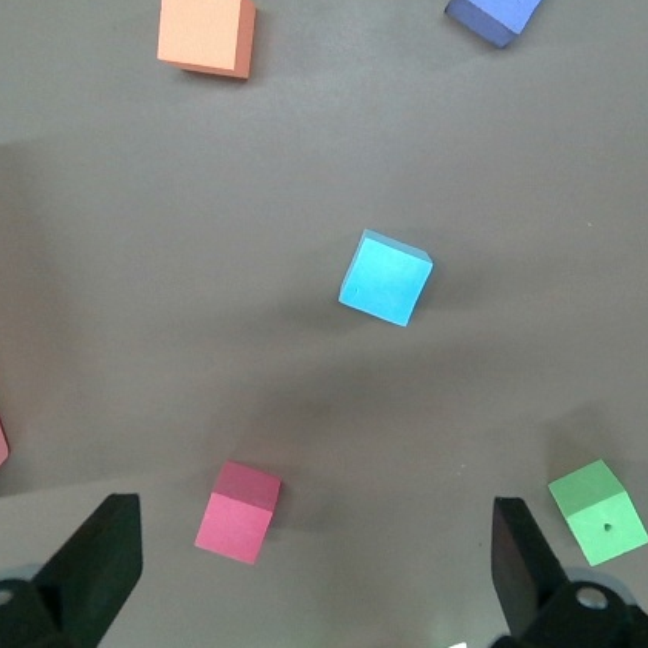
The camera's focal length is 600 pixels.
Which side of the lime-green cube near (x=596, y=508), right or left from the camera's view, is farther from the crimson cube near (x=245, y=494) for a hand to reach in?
Right.

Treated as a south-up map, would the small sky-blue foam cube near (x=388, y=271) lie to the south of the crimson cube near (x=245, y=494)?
Yes.

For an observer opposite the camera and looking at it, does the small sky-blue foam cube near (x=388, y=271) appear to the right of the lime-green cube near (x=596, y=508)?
Yes.

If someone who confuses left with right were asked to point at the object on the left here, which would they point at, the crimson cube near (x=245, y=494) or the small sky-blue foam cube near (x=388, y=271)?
The small sky-blue foam cube.

